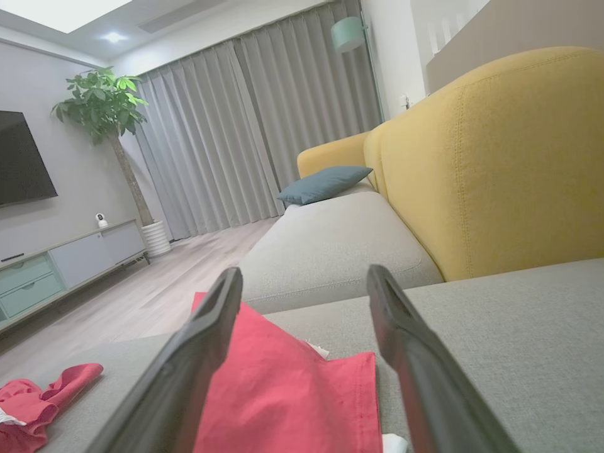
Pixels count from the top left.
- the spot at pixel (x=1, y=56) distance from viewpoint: 257.5 cm
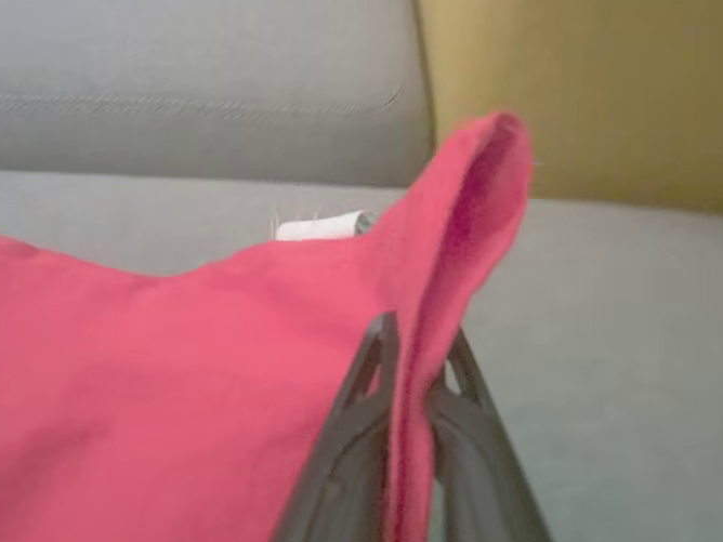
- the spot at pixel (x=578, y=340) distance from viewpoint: 26.2 cm
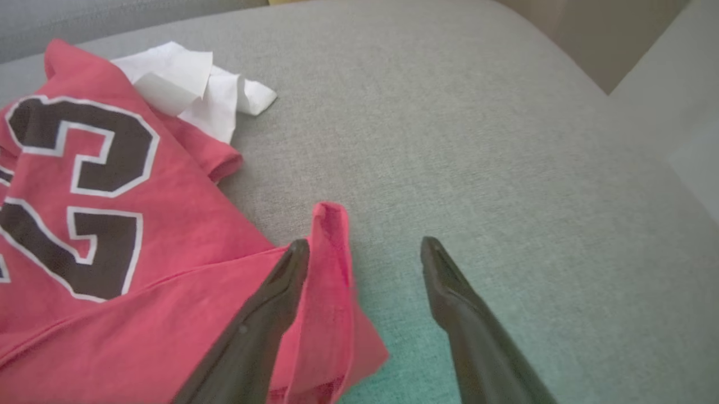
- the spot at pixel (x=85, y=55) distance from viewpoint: 14.4 cm
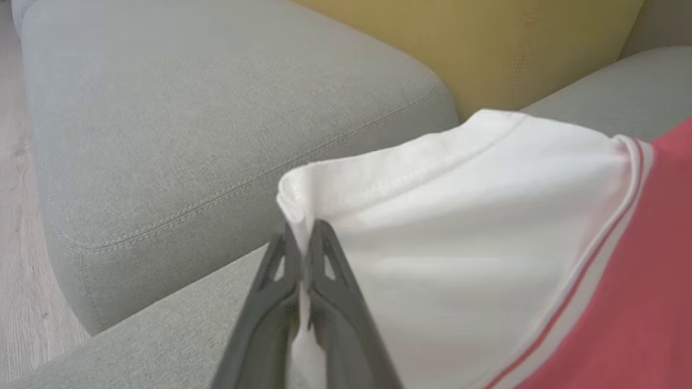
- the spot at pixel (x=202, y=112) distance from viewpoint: 45.5 cm
